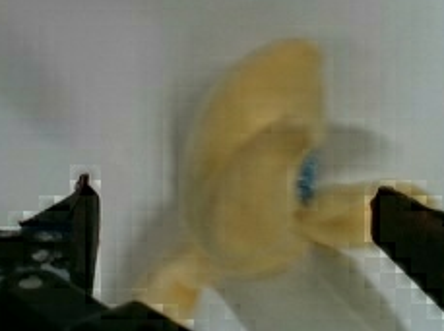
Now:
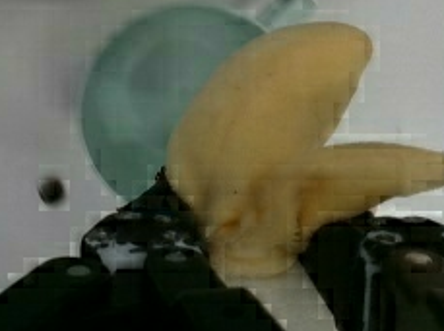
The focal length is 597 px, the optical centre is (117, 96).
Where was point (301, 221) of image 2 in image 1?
moved
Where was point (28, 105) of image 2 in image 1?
out of view
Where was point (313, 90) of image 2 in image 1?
moved
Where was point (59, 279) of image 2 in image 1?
on the gripper
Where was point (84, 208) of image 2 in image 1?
out of view
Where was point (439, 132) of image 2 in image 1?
out of view
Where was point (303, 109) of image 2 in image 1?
moved
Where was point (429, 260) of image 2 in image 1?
on the gripper
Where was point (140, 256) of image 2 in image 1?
on the gripper
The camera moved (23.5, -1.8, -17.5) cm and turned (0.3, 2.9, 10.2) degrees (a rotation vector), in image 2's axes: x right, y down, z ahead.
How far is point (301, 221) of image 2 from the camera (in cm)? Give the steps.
Same point in image 1: it moved, so can't triangulate
Depth ~ 13.6 cm
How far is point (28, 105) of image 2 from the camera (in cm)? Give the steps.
Same point in image 1: out of view, so can't triangulate
Depth ~ 38.1 cm
